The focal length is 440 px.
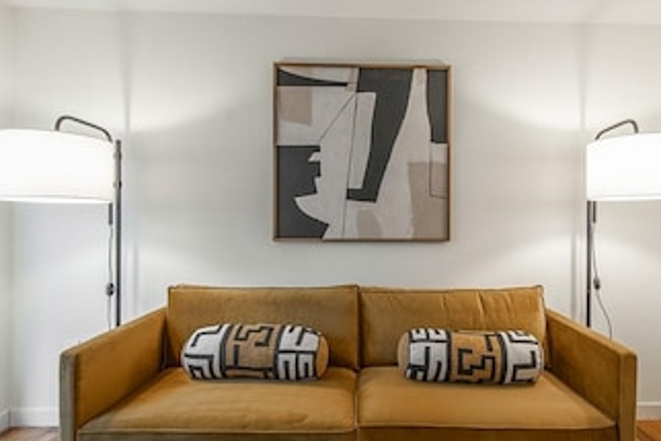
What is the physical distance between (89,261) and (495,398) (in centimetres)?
223

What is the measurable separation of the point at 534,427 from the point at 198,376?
1387 mm

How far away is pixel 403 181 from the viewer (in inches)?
95.5

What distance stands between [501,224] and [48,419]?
2749mm

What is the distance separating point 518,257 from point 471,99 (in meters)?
0.94

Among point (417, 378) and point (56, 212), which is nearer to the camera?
point (417, 378)

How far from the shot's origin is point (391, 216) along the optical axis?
2.43 m

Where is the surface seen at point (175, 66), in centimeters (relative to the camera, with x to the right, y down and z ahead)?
(-83, -85, 257)

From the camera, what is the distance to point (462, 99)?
96.4 inches

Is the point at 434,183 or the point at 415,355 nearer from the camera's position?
the point at 415,355

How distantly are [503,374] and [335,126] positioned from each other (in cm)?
151

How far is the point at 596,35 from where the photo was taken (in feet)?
7.89

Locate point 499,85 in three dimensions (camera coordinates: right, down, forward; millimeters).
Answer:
(983, -769, 2435)

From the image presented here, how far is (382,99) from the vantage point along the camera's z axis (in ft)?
7.97

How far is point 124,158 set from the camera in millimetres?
2576

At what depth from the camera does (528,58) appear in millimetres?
2424

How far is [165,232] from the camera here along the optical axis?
2568 mm

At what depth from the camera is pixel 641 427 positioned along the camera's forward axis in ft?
7.40

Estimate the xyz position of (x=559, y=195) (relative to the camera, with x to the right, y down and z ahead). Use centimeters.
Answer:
(133, -14, 240)

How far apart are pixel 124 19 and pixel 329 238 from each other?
165 cm

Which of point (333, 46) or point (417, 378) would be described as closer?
point (417, 378)
